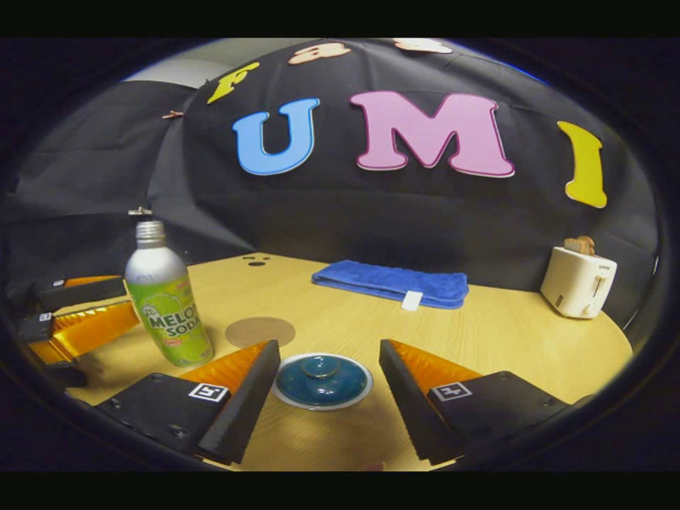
the folded blue cloth at (392, 283) z distance from camera	18.0 inches
Euclidean distance the round brown coaster at (260, 331) to the bottle at (163, 297)	6.5 inches
deeper of the spot at pixel (477, 255) and the round brown coaster at (260, 331)	the spot at pixel (477, 255)
line length the spot at pixel (440, 307) to the folded blue cloth at (392, 283)	5.1 inches
range to the spot at pixel (190, 246)	26.8 inches
the bottle at (163, 297) depth	5.3 inches
distance camera to the spot at pixel (431, 324)	11.9 inches
the spot at pixel (479, 358) z-depth	7.8 inches
